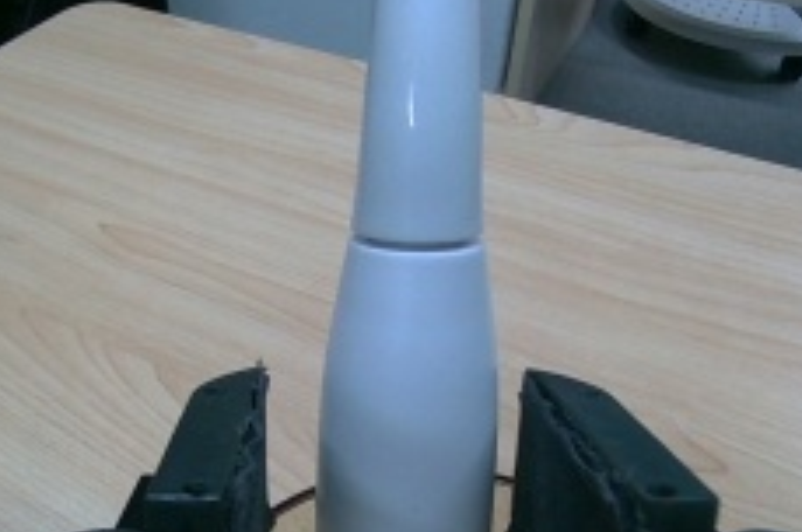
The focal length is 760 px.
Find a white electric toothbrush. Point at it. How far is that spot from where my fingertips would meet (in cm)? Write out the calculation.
Where the fingertips would meet: at (388, 425), depth ≈ 11.2 cm
White electric toothbrush: at (408, 365), depth ≈ 8.8 cm
Ahead = object depth - fingertip depth = 8.8 - 11.2 = -2.4 cm
Right of the fingertips ≈ 0.0 cm
Down from the fingertips ≈ -0.8 cm
Distance = √(ahead² + right² + down²) = √((-2.4)² + 0.0² + (-0.8)²) = 2.5 cm
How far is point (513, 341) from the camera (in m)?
0.275
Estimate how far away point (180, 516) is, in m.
0.072
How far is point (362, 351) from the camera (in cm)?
9.0
